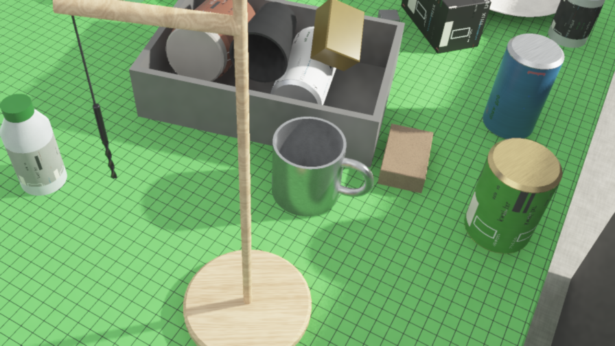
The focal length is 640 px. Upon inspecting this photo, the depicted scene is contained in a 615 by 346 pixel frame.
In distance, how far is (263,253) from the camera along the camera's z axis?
26.17 inches

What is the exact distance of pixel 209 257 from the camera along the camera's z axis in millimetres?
675

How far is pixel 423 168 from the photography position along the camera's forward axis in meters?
0.742

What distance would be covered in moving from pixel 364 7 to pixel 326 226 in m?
0.437

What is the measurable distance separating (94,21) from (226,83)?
242 mm

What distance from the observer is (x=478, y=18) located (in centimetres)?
90.8

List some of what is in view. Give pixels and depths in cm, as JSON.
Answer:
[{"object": "bottle", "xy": [31, 146], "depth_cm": 66.4}, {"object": "block", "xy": [337, 35], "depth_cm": 77.9}, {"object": "box", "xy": [405, 158], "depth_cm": 75.1}, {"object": "mug", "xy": [312, 182], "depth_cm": 67.6}]

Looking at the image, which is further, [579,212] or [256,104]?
[579,212]

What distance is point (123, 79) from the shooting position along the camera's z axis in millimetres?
857

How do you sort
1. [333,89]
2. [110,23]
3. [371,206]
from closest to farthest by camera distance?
[371,206], [333,89], [110,23]

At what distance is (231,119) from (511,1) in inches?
21.03

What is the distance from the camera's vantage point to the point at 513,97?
0.769 metres

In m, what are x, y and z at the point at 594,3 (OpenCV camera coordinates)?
(0.403, -0.239, 0.905)

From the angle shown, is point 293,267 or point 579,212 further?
point 579,212

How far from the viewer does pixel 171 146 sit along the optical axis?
0.779 metres

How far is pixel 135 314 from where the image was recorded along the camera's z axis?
24.62 inches

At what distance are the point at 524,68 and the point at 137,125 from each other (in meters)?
0.468

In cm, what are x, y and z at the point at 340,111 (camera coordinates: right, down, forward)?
(3.7, -6.9, 72.7)
